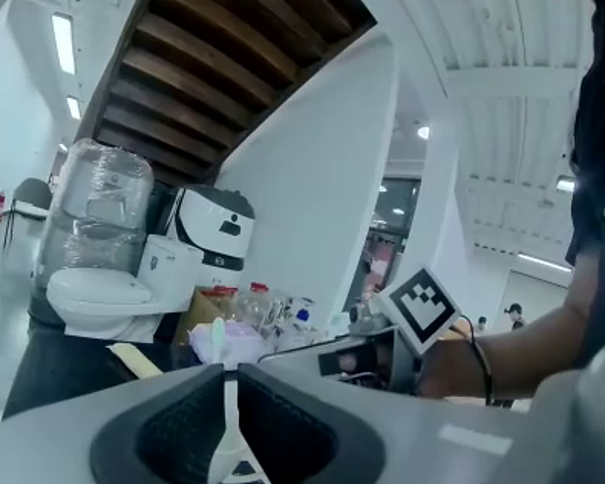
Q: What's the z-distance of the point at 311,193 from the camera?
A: Looks like 1523 mm.
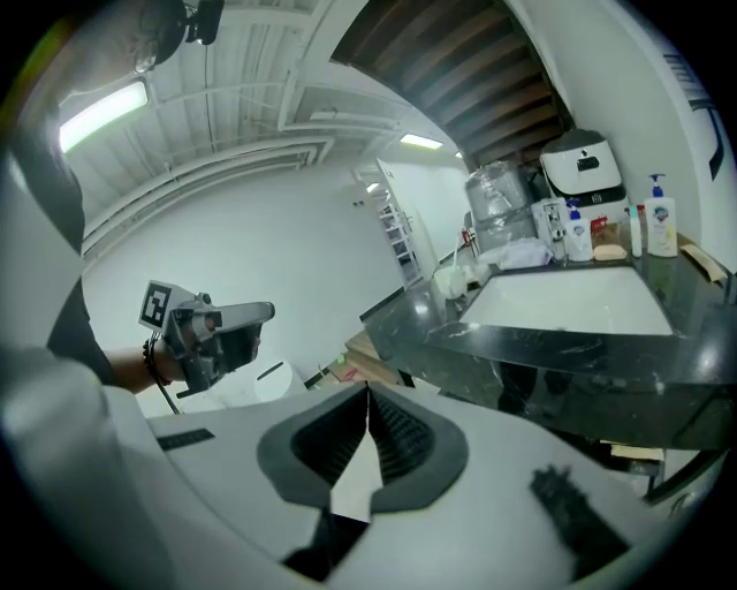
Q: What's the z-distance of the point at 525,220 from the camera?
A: Looks like 1029 mm.
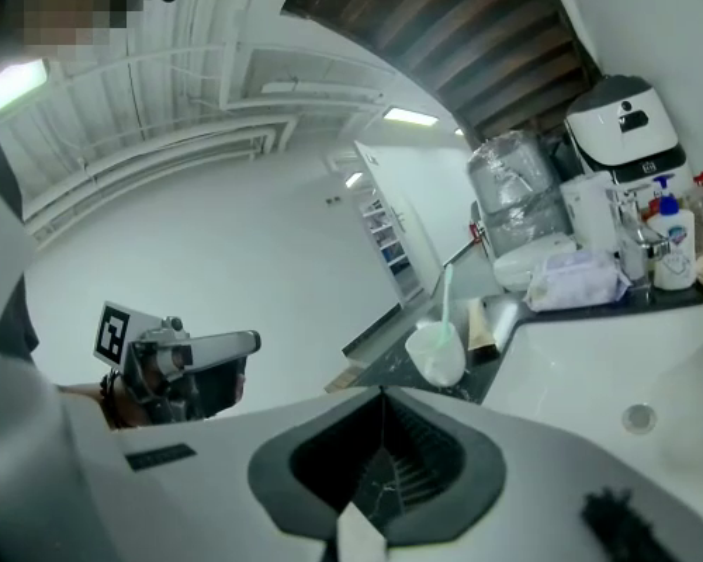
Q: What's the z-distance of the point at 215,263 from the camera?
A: Looks like 1664 mm.
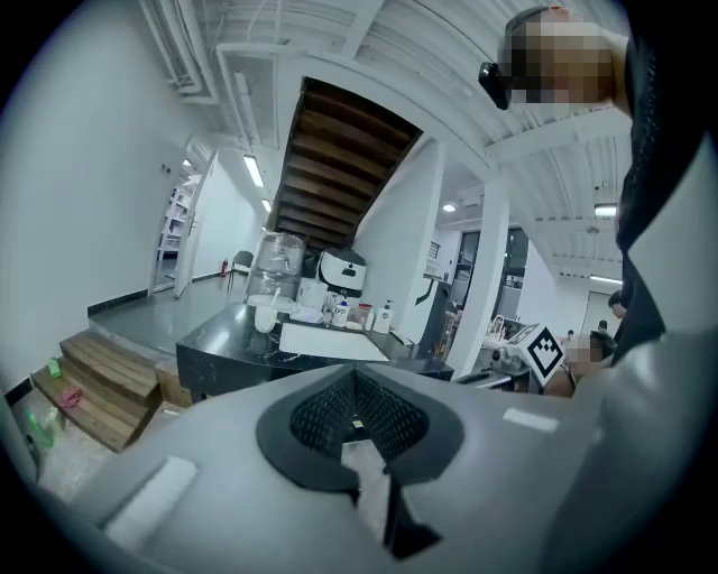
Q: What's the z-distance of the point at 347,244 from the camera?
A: Looks like 2933 mm.
